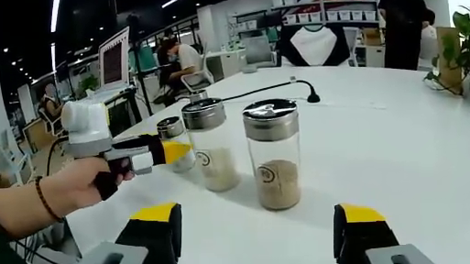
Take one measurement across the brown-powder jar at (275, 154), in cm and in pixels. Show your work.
Real size ≈ 4.9 cm
Edge pixels: (250, 157), (299, 152)
Apparent size = √((299 - 250)² + (157 - 152)²) = 49 px
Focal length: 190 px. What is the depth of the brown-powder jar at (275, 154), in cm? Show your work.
Distance = focal length × real size / apparent size = 190 × 4.9 / 49 = 19.0 cm
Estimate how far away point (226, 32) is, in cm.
572.0
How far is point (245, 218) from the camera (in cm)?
20.6
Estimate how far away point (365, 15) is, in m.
3.58
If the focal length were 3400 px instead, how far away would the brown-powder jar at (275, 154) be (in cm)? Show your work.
Distance = focal length × real size / apparent size = 3400 × 4.9 / 49 = 340.0 cm
